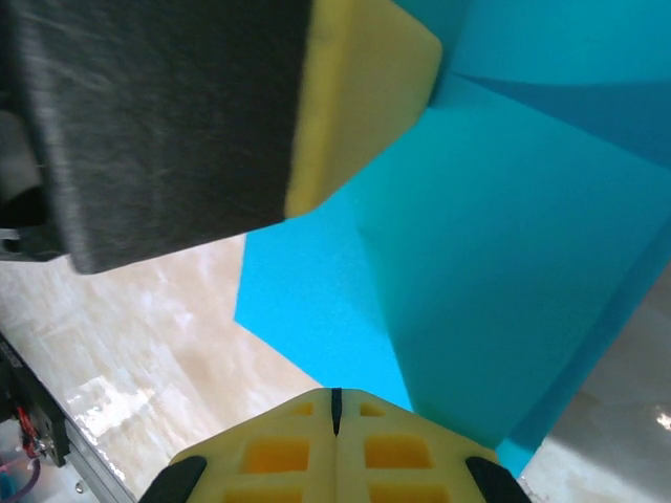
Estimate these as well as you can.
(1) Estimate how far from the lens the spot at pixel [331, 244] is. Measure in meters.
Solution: 0.112 meters
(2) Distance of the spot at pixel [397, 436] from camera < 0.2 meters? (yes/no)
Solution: yes
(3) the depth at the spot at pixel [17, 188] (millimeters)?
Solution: 66 millimeters
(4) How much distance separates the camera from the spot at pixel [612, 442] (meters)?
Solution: 0.082 meters
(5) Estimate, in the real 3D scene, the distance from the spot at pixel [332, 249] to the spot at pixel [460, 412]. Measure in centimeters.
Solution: 5.2 centimeters
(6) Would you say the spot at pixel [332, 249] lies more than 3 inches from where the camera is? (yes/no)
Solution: yes
